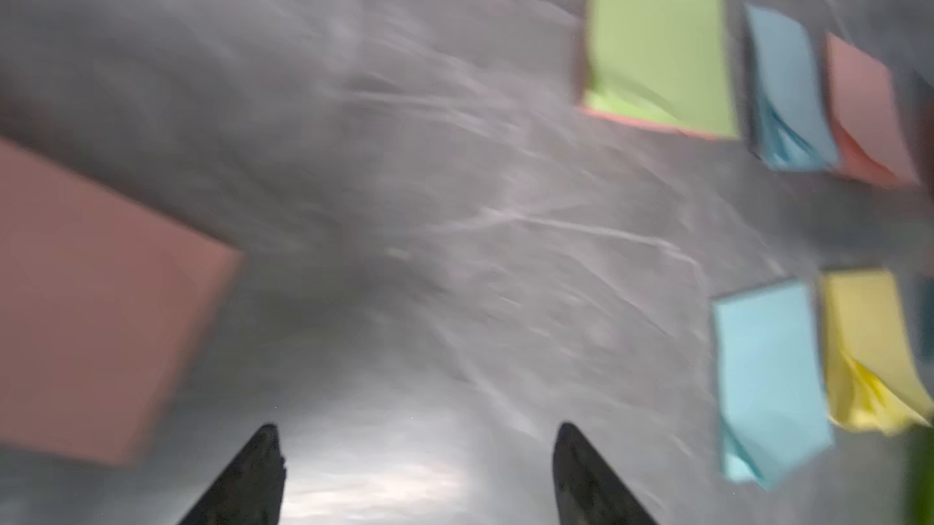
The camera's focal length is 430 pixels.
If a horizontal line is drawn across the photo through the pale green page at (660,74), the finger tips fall below it.
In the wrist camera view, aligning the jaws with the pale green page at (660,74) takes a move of 10 centimeters to the right and 5 centimeters up.
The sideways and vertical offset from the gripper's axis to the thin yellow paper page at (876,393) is 24 centimeters to the right and 10 centimeters down.
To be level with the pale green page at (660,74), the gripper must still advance 13 centimeters.
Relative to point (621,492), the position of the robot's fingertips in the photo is higher.
